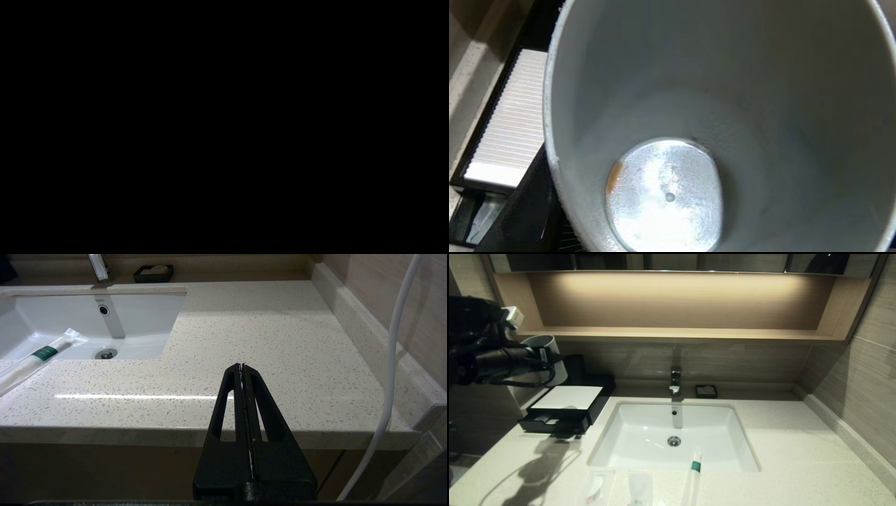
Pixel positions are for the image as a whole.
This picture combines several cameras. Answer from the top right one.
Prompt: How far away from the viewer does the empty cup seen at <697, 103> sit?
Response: 142 millimetres.

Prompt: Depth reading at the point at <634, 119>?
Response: 140 millimetres.

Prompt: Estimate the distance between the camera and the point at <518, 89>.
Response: 359 millimetres.

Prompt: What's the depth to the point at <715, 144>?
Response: 151 millimetres.

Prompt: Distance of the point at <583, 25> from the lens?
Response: 79 millimetres.

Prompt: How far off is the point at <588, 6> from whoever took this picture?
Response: 78 millimetres.

